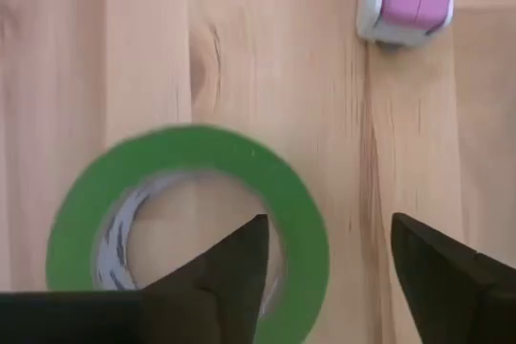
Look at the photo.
### Is the green tape roll positioned to the left or right of the gripper in this frame?
From what I can see, left.

### Is the pink stapler positioned to the left or right of the gripper in this frame?
From what I can see, right.

### How far to go forward till I'm level with the green tape roll? [cm]
About 3.1 cm along the axis.

### How far ahead along the tool axis is the pink stapler from the TCP? [cm]
Around 4.7 cm to go.

### In the tool frame, what's the up-or-down component of the offset to the green tape roll from the tool axis? [cm]
I'd say 2.0 cm up.

